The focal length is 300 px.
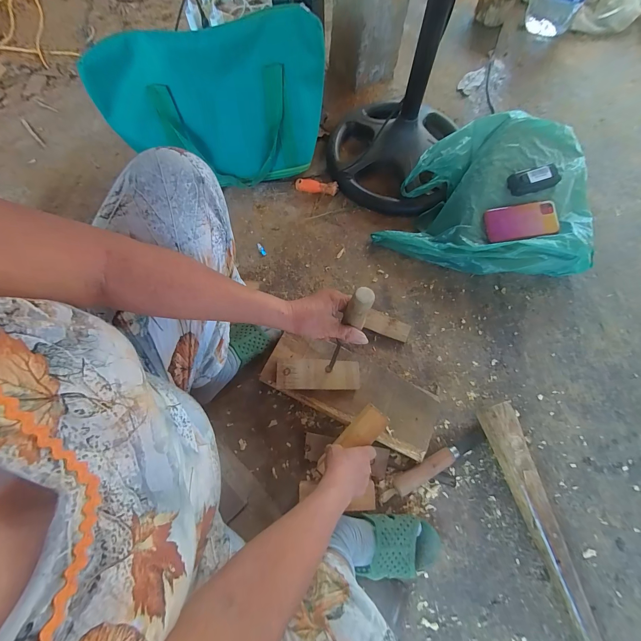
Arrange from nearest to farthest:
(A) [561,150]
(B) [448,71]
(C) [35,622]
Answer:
(C) [35,622] → (A) [561,150] → (B) [448,71]

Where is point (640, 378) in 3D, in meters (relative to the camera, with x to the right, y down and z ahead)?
(0.705, 0.128, 0.668)

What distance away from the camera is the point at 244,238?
76.3 centimetres

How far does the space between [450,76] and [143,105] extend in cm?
97.9

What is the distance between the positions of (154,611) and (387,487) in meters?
0.485

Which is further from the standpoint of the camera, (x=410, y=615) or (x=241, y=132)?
(x=241, y=132)

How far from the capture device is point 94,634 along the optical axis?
0.141m

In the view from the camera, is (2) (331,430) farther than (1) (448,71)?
No

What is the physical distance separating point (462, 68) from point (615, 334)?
99.5cm

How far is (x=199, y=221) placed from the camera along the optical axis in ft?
1.190

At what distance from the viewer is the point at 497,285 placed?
2.393 feet

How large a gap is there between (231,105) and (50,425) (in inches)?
29.62

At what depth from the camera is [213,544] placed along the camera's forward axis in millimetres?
323

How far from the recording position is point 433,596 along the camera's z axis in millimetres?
525

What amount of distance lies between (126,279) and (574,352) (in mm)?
854

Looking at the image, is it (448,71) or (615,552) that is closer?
(615,552)

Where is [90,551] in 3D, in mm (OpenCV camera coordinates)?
(-119, 120, 157)

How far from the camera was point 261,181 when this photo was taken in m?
0.804

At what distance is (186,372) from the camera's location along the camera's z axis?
0.402 m

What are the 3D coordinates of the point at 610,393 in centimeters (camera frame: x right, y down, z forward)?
(62.4, 15.8, 65.3)

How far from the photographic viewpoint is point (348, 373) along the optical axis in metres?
0.590

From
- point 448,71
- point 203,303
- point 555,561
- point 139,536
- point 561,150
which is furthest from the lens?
point 448,71

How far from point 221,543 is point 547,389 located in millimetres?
682
